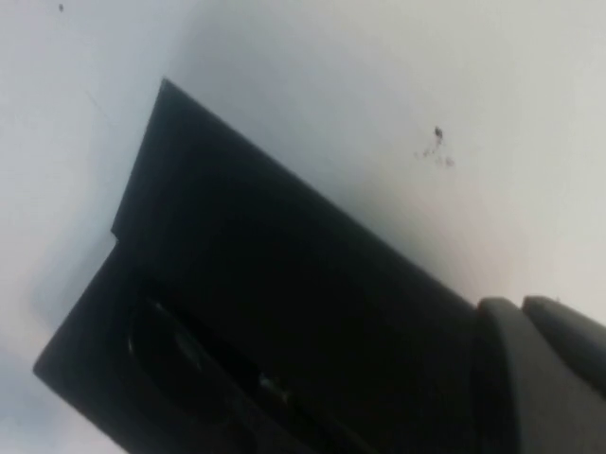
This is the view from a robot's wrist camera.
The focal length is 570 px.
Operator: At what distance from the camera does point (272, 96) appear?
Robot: It's roughly 0.26 meters from the lens.
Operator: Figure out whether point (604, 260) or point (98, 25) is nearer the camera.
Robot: Looks like point (604, 260).
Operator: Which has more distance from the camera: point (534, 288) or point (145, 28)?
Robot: Point (145, 28) lies farther out.
